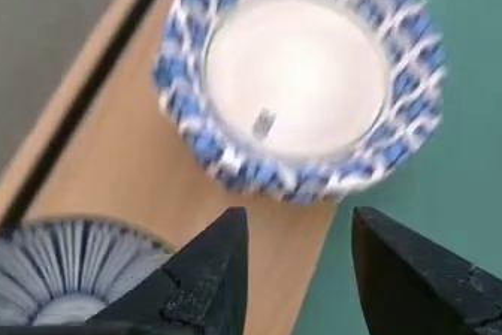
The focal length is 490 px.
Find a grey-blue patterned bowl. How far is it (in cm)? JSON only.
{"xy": [298, 27], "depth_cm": 36.0}
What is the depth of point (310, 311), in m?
0.370
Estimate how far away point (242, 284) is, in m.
0.088
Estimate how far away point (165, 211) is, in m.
0.349
